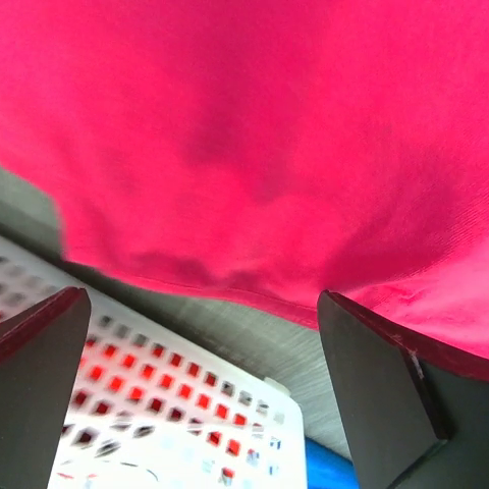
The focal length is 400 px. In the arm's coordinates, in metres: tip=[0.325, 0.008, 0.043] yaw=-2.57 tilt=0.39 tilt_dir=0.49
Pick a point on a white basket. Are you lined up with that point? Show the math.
White basket: pixel (162, 412)
Going straight down, the gripper lands at: (223, 254)
Offset right in the picture ≈ -0.010 m
Offset up in the picture ≈ -0.064 m
Picture right, in the arm's axes = (cos(yaw), sin(yaw)) = (cos(-2.57), sin(-2.57)) = (-0.841, -0.541)
Picture up, in the arm's axes = (-sin(yaw), cos(yaw)) = (0.541, -0.841)
Move = offset right × picture right + offset up × picture up = -0.010 × (-0.841, -0.541) + (-0.064) × (0.541, -0.841) = (-0.026, 0.059) m
New position = tip + move = (0.325, 0.008) + (-0.026, 0.059) = (0.299, 0.067) m
Length of the move = √((-0.026)² + 0.059²) = 0.064 m
Lined up (within 0.02 m)? 0.064 ≥ 0.02, so no
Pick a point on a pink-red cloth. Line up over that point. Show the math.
Pink-red cloth: pixel (264, 153)
Going straight down, the gripper lands at: (223, 254)
Offset right in the picture ≈ 0.010 m
Offset up in the picture ≈ 0.048 m
Picture right, in the arm's axes = (cos(yaw), sin(yaw)) = (cos(-2.57), sin(-2.57)) = (-0.841, -0.541)
Picture up, in the arm's axes = (-sin(yaw), cos(yaw)) = (0.541, -0.841)
Move = offset right × picture right + offset up × picture up = 0.010 × (-0.841, -0.541) + 0.048 × (0.541, -0.841) = (0.018, -0.046) m
New position = tip + move = (0.325, 0.008) + (0.018, -0.046) = (0.343, -0.038) m
Length of the move = √(0.018² + (-0.046)²) = 0.049 m
Lined up before moving (within 0.02 m)? 0.049 ≥ 0.02, so no
